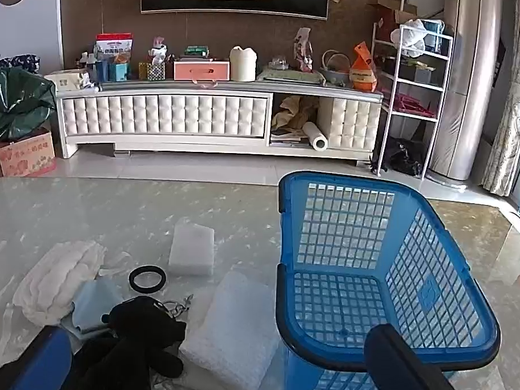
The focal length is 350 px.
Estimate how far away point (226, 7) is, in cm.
160.1
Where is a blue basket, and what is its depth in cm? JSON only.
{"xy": [366, 255], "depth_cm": 42.5}
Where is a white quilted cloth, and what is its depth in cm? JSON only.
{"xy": [230, 342], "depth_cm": 30.1}
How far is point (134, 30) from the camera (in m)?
1.729
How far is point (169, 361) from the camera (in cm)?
30.3
